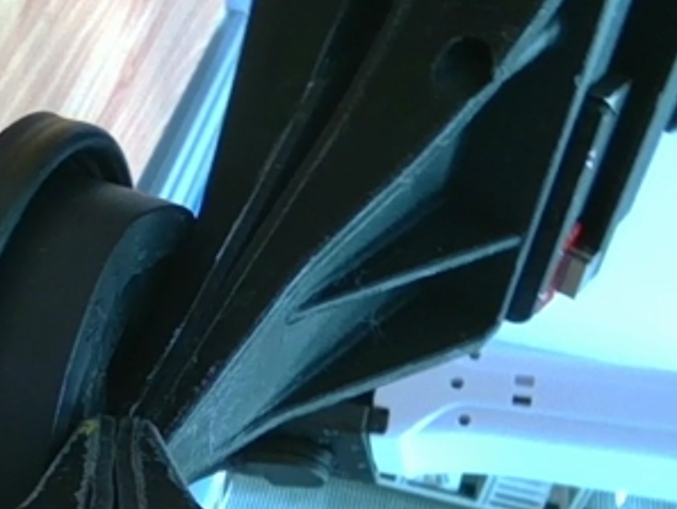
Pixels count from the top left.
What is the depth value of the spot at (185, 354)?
Around 15.1 cm.

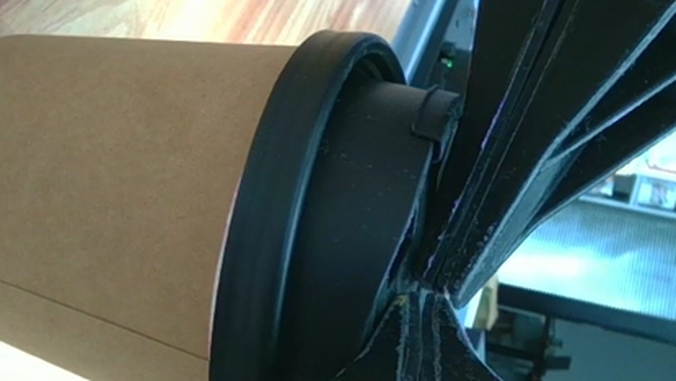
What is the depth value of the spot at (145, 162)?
Around 12.2 cm.

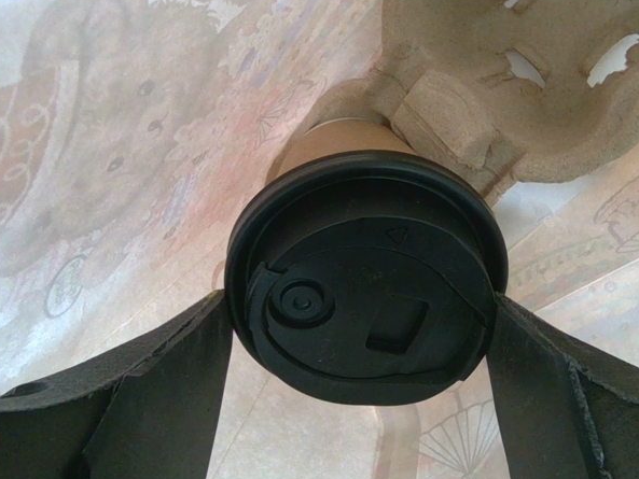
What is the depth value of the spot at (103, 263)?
Around 29.5 cm.

